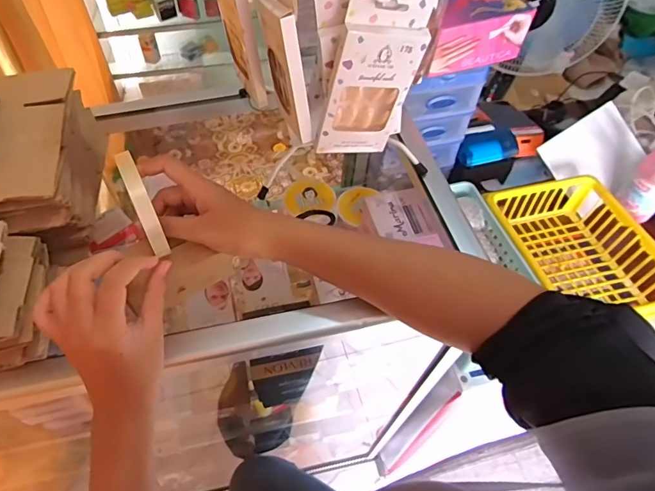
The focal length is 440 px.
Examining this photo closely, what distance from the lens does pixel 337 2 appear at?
0.335m

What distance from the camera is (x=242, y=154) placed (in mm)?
1948

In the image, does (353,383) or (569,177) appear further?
(353,383)

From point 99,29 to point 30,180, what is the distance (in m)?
1.815

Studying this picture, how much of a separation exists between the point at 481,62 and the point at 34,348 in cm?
63.5

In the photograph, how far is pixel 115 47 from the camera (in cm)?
202.2

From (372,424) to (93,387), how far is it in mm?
1151

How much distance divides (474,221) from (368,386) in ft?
2.835

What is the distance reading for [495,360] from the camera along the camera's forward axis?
37.7 cm

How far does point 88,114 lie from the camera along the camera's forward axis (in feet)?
1.760

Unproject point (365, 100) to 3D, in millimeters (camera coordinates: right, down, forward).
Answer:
(32, -128, 390)

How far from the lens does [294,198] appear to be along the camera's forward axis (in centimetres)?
68.7

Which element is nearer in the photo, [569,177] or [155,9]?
[569,177]

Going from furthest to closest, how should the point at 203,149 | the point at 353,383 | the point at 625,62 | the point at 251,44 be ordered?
the point at 625,62, the point at 203,149, the point at 353,383, the point at 251,44

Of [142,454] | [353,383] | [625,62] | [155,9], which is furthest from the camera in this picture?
[625,62]

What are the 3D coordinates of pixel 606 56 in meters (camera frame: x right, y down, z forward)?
(1.272, -0.873, 2.153)

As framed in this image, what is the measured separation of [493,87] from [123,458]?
1533 mm

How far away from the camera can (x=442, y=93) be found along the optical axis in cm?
66.9

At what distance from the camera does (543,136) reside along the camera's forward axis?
2.808 feet

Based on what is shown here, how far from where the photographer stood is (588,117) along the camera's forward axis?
0.873 metres

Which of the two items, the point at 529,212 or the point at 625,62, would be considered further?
the point at 625,62

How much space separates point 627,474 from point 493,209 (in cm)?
50.5

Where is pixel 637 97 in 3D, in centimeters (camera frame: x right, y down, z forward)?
(56.1, -27.1, 86.1)
